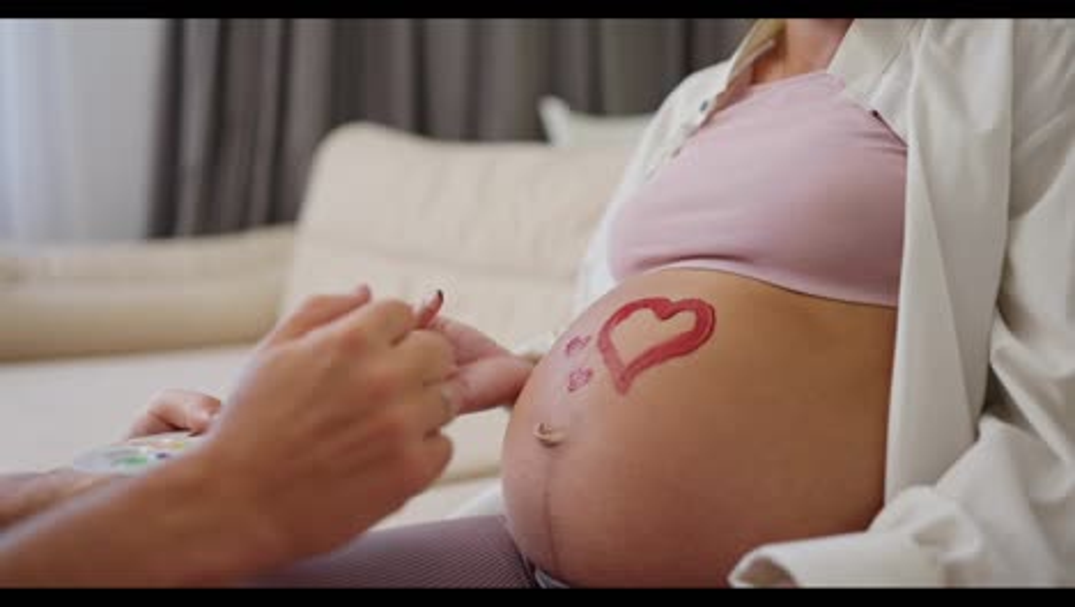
Prompt: Determine whether the sofa cushion located at (451, 221) or the pink crop top is closer to the camera.
Response: The pink crop top.

Prompt: Is it the case that the gray curtain lies farther from the camera than the gray leggings? Yes or no?
Response: Yes.

Prompt: Quick one: point (1050, 201) or the white throw pillow, which is farther out from the camera?
Response: The white throw pillow.

Prompt: Camera distance of point (260, 304)?
Response: 2.76 m.

Prompt: distance camera point (442, 265)
Response: 2.65 m.

Prompt: Give the depth of point (499, 226) relative to the camera.
Response: 2.63 m.

Prompt: The pink crop top located at (777, 196) to the gray leggings located at (421, 559), how far?
Response: 0.42 m.

